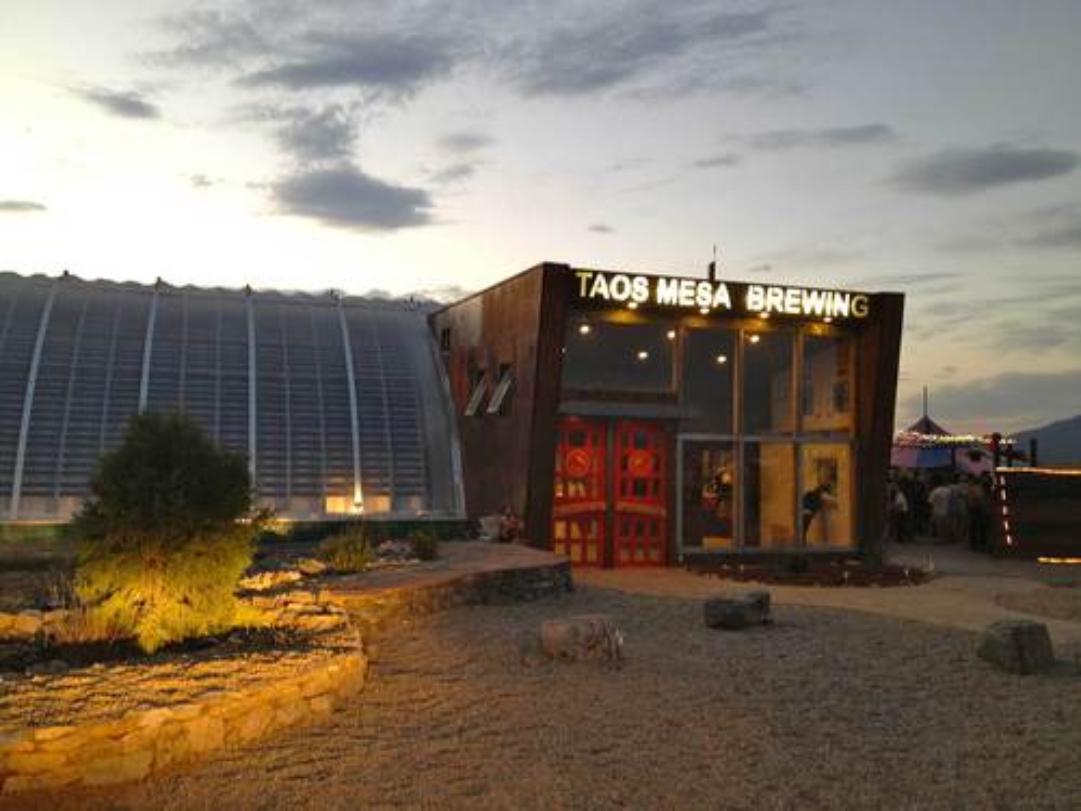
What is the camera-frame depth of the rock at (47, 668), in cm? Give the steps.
Edges: (27, 670), (68, 667)
Real size across the line of sight ≈ 35.9 cm
Size in the image = √((68 − 27)² + (670 − 667)²) = 41 px
Focal length ≈ 1000 px
Depth = focal length × real size ÷ size in the image = 1000 × 35.9 ÷ 41 = 875.6 cm
